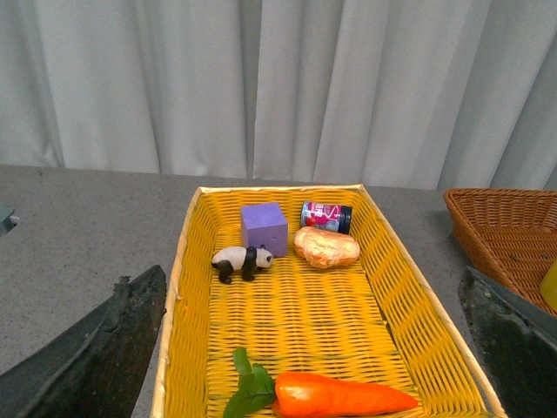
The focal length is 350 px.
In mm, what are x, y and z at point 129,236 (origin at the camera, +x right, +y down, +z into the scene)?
(-236, 35, 549)

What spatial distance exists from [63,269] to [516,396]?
1.760 ft

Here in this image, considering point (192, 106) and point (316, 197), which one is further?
point (192, 106)

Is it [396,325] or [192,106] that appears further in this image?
[192,106]

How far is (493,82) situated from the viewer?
0.634 metres

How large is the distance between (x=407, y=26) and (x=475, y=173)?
339mm

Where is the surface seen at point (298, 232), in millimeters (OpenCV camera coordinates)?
(28, 26, 500)

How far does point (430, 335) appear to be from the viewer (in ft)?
1.183

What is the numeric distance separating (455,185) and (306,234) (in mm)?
448

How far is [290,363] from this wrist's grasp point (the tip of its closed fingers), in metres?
0.303

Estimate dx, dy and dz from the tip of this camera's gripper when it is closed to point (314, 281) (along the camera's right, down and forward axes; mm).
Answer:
(39, 74, 375)

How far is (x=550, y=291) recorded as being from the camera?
45.8 cm

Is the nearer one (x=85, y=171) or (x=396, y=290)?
(x=396, y=290)

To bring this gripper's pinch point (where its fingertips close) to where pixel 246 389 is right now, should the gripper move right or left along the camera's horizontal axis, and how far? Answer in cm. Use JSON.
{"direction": "left", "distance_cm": 3.8}

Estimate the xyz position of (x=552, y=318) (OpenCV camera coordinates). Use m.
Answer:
(0.060, 0.023, 0.076)

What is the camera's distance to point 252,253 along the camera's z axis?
0.453 metres

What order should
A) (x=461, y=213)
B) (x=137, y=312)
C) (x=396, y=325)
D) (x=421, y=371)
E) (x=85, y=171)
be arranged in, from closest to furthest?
(x=137, y=312), (x=421, y=371), (x=396, y=325), (x=461, y=213), (x=85, y=171)

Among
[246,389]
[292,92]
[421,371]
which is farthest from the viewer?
[292,92]

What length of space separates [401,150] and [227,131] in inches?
13.53

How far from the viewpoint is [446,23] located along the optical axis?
0.562 meters

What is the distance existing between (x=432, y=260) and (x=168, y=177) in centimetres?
52.3

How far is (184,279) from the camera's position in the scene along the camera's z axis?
15.49 inches

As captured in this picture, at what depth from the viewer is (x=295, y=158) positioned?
70.8cm

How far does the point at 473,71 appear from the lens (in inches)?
24.76

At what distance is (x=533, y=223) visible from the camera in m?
0.609

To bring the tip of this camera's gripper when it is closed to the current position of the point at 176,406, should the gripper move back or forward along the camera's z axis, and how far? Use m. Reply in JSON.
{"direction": "forward", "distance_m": 0.175}

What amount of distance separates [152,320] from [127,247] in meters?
0.479
